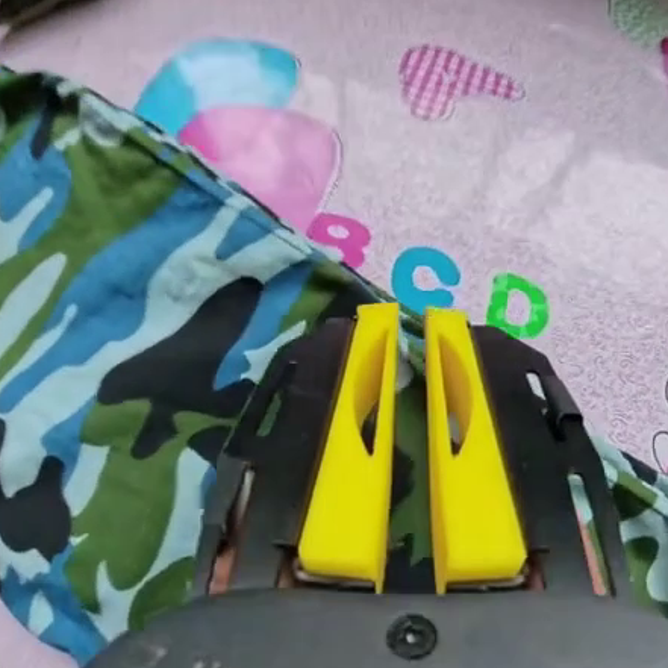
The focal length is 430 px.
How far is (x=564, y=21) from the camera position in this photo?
0.929 ft

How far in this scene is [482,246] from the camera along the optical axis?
9.66 inches

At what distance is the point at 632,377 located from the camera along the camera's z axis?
21.6 centimetres

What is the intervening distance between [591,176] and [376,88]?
0.170 metres

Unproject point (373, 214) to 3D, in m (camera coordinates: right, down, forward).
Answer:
(0.024, -0.074, 0.257)

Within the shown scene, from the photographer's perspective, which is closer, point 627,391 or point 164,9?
point 627,391

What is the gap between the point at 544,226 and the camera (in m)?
0.244

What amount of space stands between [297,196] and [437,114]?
0.382 ft

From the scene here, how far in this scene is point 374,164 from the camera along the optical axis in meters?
0.265

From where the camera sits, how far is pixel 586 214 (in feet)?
0.795

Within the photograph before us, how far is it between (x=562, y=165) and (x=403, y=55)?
152 millimetres

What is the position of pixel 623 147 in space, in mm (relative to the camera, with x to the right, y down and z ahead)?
(213, -139, 250)

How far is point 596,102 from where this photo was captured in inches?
10.28

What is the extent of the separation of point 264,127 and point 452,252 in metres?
0.160

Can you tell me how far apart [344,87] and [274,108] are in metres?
0.054

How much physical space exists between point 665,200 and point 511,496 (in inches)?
11.71

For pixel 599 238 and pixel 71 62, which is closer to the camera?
pixel 599 238

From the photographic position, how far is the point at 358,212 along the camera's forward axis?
0.847 feet

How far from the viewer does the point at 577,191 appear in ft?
0.809

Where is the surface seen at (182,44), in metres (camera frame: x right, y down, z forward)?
(-0.144, -0.249, 0.316)

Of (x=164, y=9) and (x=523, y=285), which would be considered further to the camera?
(x=164, y=9)
